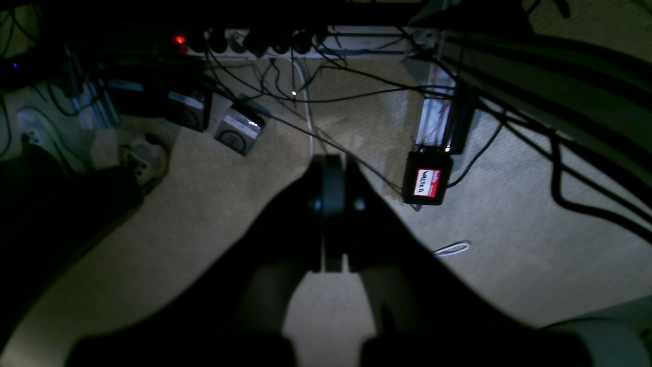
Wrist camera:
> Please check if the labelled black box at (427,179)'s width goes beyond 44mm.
yes
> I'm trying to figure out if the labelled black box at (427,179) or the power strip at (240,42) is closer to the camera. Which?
The power strip, I think.
